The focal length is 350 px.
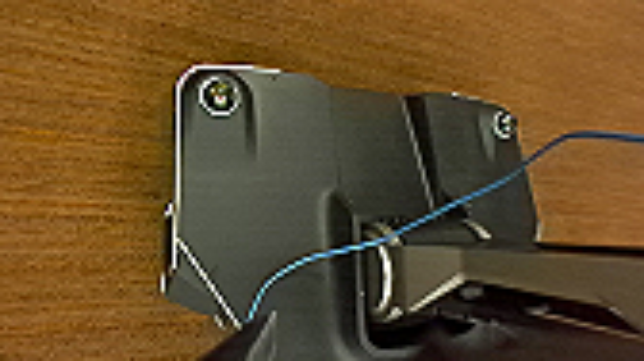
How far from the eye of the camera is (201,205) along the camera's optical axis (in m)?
0.437

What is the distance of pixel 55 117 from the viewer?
0.644 m

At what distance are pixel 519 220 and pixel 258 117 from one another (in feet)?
1.699

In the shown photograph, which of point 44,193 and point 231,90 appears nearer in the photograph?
point 231,90

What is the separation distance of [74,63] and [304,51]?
44.5 cm

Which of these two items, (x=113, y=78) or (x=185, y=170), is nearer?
(x=185, y=170)

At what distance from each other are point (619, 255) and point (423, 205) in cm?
36.2

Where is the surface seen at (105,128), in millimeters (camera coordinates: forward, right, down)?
(653, -407, -98)

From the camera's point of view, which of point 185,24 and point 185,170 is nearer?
point 185,170

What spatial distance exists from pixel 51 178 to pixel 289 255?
49.6 centimetres

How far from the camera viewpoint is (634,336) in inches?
8.85

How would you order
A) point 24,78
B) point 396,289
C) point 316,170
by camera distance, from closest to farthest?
point 396,289 → point 316,170 → point 24,78

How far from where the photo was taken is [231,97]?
1.564ft

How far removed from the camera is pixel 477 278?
0.345 metres

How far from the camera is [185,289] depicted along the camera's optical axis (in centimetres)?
46.6

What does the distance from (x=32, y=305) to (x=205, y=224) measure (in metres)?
0.410

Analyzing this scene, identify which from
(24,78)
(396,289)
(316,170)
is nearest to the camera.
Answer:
(396,289)

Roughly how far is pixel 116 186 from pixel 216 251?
334 mm

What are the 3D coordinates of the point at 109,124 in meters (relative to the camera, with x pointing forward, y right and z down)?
(0.657, -0.402, -0.106)

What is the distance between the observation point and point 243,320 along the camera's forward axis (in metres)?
0.415

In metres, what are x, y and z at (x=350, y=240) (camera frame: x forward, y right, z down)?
(0.457, 0.038, 0.078)

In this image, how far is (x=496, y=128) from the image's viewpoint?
2.220 feet

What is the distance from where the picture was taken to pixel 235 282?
0.425 meters
